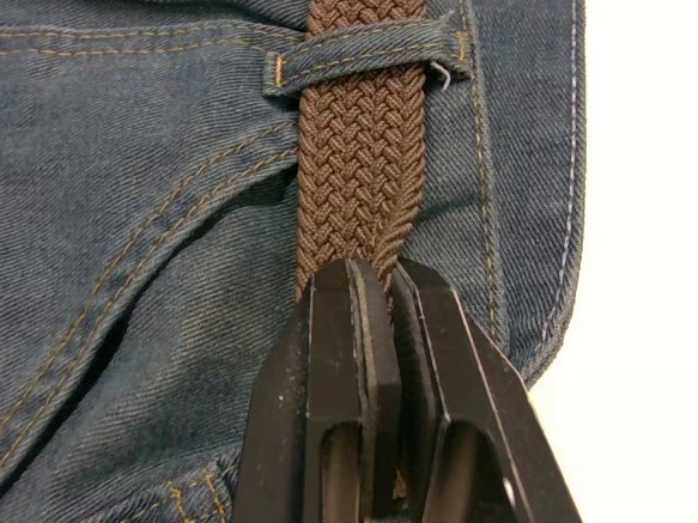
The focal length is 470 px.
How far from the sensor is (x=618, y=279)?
0.11m

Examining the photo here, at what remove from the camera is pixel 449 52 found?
0.335 feet

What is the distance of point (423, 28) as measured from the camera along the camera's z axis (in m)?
0.10

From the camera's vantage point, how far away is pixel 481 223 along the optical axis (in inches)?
3.99

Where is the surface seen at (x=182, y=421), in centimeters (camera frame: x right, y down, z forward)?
(-3.2, 3.1, 9.1)

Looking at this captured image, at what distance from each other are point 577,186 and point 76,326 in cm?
11.2

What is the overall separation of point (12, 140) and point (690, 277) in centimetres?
16.4

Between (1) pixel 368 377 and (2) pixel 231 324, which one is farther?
(2) pixel 231 324

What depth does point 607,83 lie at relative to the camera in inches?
4.54

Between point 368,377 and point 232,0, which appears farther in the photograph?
point 232,0

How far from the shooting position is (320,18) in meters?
0.10

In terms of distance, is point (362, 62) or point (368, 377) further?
point (362, 62)

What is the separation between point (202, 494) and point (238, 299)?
36mm

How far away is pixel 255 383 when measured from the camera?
0.07 m

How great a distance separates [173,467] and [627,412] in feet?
0.31

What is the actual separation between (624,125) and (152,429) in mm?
126

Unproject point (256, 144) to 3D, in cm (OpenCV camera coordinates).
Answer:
(-2.1, -2.6, 10.4)

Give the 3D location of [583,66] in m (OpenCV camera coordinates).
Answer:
(0.055, -0.046, 0.109)

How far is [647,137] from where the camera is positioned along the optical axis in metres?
0.11

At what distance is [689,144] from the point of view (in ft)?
0.37

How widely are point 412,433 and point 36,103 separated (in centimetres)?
11.8
